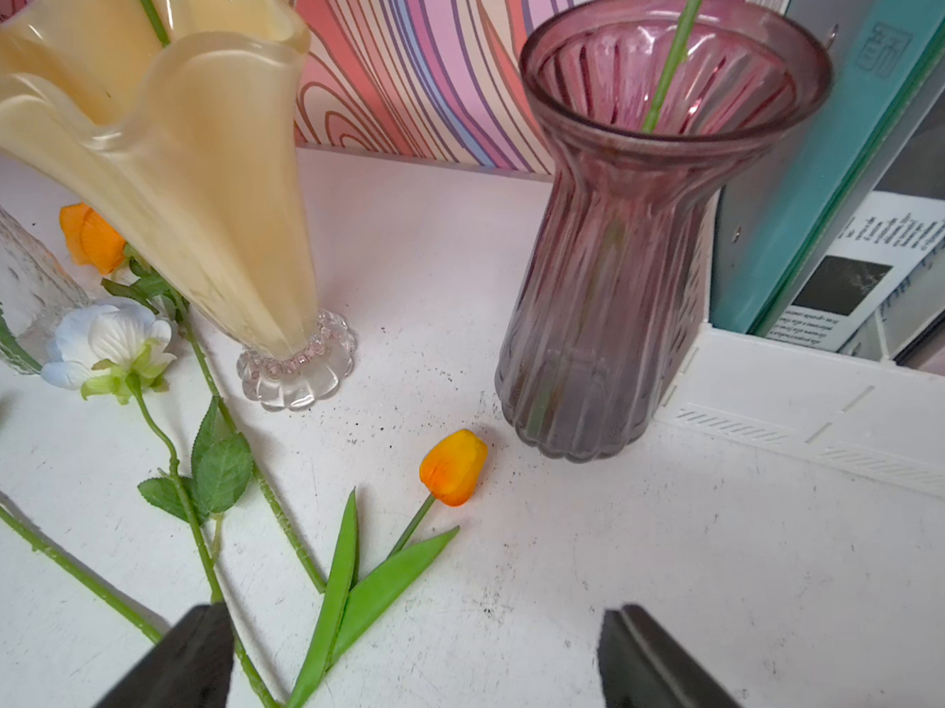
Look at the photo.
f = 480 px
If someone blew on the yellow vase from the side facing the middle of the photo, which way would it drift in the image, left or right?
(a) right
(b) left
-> b
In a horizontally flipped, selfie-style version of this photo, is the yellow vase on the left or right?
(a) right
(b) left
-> a
